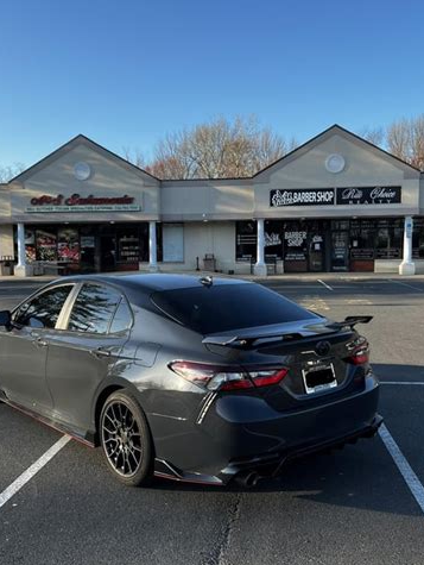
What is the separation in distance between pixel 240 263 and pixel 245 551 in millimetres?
28098

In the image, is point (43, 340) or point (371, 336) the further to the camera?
point (371, 336)

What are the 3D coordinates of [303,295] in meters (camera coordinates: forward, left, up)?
(18.85, -3.19, -0.46)

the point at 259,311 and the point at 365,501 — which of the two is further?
the point at 259,311

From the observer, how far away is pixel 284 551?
3.13m

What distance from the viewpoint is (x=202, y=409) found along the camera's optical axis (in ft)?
11.0

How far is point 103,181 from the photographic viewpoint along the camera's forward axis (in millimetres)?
30265

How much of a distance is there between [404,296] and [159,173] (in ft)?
144

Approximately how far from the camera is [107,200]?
30004mm

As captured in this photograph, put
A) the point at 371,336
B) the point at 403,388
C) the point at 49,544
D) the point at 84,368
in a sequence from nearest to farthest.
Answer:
the point at 49,544, the point at 84,368, the point at 403,388, the point at 371,336

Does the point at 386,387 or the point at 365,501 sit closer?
the point at 365,501

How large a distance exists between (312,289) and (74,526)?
1849 centimetres

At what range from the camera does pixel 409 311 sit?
47.1 ft

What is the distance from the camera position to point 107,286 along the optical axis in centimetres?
457

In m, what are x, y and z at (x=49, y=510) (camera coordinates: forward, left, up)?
(3.59, 1.11, -1.55)

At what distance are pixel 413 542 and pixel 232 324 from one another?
6.00ft

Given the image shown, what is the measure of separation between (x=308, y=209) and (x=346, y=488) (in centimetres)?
2597

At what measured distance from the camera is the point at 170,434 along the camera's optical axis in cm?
350

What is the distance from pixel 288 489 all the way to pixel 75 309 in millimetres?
2310

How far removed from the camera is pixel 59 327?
4.71 metres

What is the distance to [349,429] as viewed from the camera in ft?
12.7

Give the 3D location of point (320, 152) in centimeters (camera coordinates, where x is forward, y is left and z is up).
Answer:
(2920, -578, 693)

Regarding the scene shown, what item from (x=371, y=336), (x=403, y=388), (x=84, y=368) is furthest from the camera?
(x=371, y=336)
